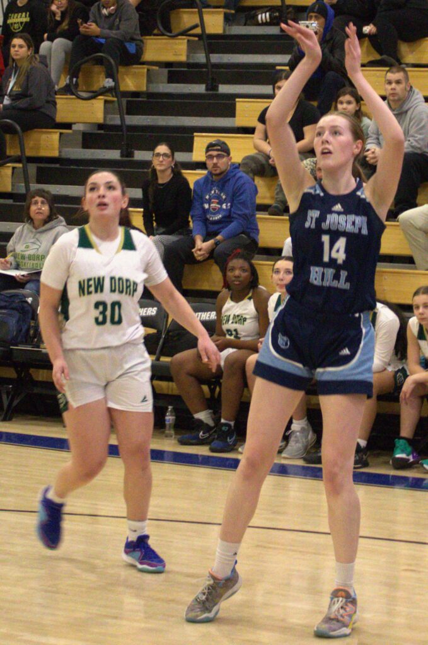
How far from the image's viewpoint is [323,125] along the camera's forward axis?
5.07 m

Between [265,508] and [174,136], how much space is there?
794 cm

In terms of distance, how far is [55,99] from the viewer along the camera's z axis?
51.9ft

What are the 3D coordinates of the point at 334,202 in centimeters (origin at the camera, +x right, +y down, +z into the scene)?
(39, -39, 506)

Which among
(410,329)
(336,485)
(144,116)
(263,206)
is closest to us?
(336,485)

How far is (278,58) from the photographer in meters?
16.3

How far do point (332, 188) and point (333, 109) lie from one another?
8012mm

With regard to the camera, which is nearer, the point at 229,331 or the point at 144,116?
the point at 229,331

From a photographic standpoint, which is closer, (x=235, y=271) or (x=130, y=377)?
(x=130, y=377)

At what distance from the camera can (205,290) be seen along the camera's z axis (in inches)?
499

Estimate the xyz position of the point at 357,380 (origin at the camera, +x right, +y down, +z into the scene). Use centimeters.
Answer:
(46, 19, 500)

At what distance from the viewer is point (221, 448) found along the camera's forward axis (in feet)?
34.1

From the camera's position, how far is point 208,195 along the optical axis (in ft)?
40.3

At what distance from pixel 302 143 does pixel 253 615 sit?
25.0ft

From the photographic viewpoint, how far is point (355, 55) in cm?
505

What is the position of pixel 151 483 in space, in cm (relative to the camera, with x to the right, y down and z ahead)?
(-25, 64, 614)

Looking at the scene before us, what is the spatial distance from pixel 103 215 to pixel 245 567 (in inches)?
61.2

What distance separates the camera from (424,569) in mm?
6437

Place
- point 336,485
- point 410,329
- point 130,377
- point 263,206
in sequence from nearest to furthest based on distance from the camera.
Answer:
point 336,485 < point 130,377 < point 410,329 < point 263,206

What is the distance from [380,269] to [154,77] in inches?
247

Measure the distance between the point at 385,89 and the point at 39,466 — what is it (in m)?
4.83

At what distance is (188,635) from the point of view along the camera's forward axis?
4.99 meters
